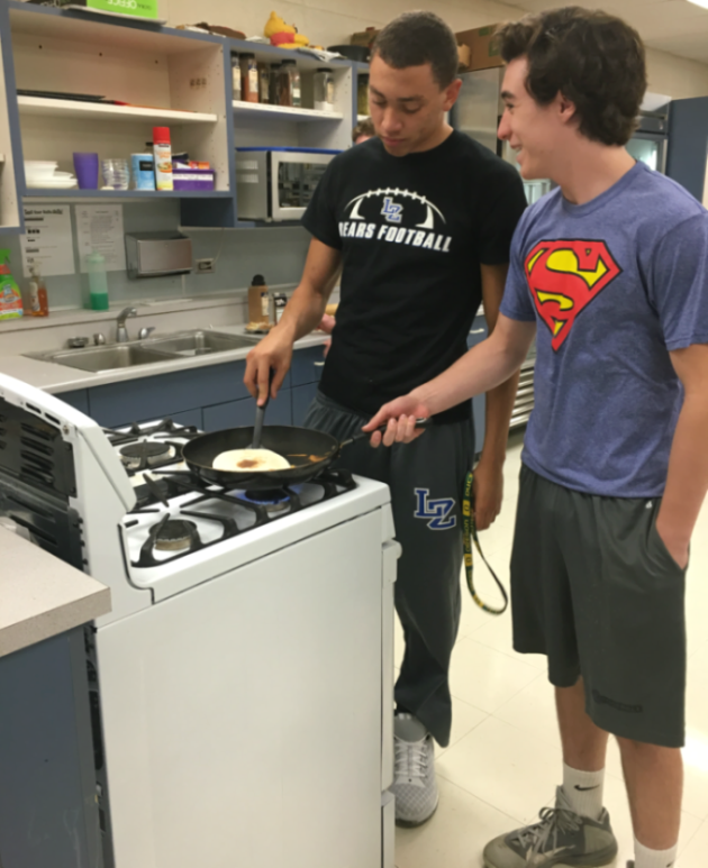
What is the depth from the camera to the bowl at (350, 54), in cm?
370.5
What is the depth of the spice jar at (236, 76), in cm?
324.0
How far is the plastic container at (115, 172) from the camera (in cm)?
299.2
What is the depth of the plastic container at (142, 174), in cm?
302.0
